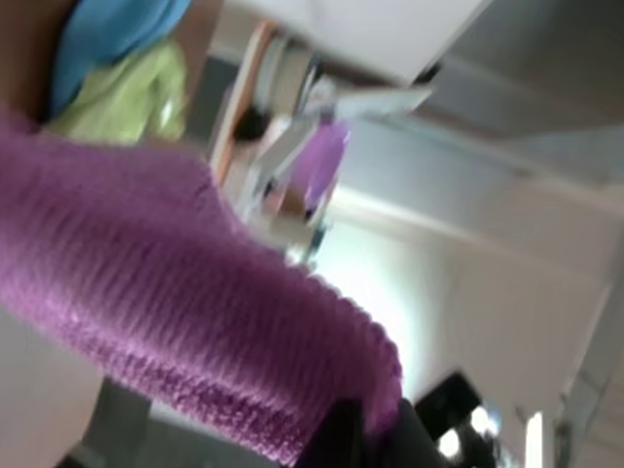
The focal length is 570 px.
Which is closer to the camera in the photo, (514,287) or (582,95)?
(582,95)

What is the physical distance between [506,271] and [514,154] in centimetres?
96.1

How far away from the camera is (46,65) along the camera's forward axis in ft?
1.631

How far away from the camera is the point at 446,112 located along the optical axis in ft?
7.322

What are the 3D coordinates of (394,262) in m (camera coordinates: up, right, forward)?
(-0.156, 0.452, 3.051)

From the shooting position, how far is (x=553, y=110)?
8.734 ft

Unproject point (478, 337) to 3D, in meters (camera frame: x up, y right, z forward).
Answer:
(-0.591, 0.947, 3.156)

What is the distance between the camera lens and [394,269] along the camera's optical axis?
10.035 feet

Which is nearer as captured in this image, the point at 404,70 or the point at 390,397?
the point at 390,397

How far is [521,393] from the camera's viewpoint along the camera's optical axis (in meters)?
3.241

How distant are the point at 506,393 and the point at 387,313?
0.882m

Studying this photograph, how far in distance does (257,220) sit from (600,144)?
5.260 feet

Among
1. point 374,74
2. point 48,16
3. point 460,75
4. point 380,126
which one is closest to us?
point 48,16

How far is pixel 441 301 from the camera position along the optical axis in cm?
311.0

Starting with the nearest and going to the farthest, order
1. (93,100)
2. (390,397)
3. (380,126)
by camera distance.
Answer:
(390,397) < (93,100) < (380,126)

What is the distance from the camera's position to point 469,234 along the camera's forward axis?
3.029 metres

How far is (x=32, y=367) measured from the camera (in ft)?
2.325

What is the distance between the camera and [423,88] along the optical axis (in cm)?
146.0

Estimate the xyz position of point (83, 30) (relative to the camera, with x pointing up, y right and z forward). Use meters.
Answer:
(0.176, -0.196, 0.505)

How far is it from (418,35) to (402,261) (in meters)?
2.187

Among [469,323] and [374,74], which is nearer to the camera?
[374,74]

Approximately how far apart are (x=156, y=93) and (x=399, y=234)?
7.993 feet

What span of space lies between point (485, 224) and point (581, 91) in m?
0.833
